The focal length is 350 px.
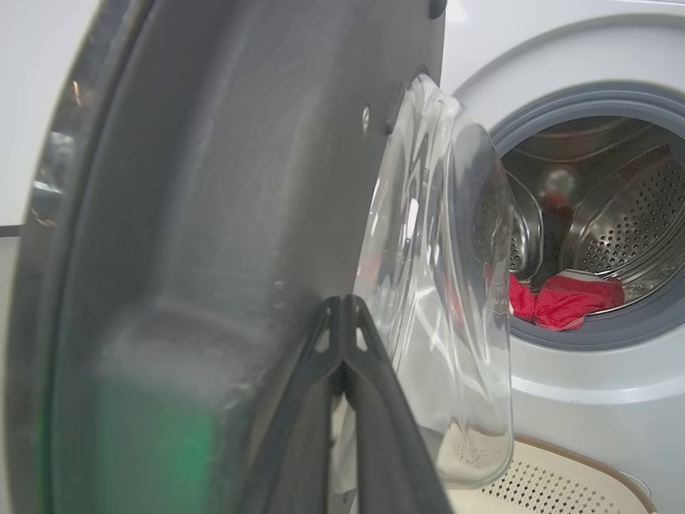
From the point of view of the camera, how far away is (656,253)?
2.221 ft

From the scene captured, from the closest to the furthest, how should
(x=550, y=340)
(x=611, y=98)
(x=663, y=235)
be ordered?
1. (x=611, y=98)
2. (x=550, y=340)
3. (x=663, y=235)

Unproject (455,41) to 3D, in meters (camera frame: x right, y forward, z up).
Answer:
(0.132, 0.412, 0.250)

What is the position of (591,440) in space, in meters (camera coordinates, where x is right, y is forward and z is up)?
(0.383, 0.507, -0.281)

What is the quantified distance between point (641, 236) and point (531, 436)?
1.545 ft

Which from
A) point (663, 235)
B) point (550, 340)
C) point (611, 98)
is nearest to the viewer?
point (611, 98)

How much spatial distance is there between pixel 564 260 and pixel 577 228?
76mm

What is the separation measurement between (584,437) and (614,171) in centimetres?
50.2

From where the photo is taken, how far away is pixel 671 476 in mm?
474

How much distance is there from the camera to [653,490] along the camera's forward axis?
1.618 ft

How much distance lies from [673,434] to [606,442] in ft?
0.281

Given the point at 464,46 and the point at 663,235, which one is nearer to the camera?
the point at 464,46

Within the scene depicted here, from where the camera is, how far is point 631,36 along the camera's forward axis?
353mm

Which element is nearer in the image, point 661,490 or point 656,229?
point 661,490

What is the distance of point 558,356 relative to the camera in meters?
0.506

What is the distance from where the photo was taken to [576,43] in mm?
376

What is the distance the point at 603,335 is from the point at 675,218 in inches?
14.81

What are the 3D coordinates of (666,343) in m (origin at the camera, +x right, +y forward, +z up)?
(0.427, 0.438, -0.114)

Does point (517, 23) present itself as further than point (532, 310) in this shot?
No

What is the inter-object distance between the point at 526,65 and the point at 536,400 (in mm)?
466

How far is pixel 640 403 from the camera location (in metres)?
0.457

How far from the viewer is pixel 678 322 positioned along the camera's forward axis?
420 mm

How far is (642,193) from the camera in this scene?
666mm
